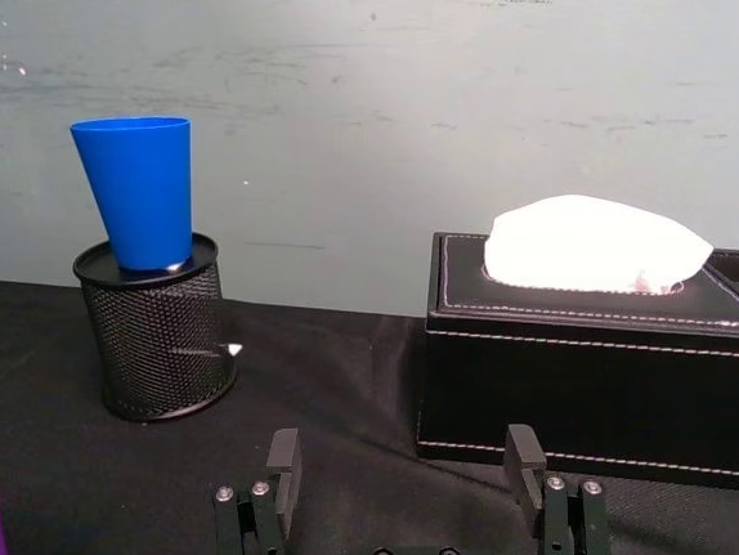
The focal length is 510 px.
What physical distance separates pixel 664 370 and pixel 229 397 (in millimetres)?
257

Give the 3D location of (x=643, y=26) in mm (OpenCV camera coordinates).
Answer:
(293, -269, 541)

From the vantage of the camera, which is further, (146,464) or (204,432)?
(204,432)

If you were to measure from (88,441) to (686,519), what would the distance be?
0.331 meters

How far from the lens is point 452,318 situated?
0.835ft

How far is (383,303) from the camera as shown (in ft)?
2.423

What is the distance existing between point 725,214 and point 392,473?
0.556 meters

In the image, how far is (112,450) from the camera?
0.292m

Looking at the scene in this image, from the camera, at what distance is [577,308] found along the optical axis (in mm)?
266

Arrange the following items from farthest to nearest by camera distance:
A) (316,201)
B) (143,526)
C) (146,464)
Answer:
(316,201), (146,464), (143,526)

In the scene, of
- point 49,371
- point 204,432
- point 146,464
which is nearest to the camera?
point 146,464

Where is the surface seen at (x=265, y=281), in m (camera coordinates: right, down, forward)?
(-0.155, 0.006, 0.761)

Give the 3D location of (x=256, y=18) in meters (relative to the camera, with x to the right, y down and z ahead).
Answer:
(-0.137, -0.314, 0.610)

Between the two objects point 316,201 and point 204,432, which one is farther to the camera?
point 316,201

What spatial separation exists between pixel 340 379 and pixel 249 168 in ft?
1.395

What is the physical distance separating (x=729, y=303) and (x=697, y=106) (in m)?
0.394

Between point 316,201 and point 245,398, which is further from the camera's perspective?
point 316,201

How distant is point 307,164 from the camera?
2.210ft

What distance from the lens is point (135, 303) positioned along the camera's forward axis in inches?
10.85

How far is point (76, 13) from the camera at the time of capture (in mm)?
649

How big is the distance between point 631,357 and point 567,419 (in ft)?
0.158

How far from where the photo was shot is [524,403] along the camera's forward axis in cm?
27.0

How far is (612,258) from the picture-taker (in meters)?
0.291
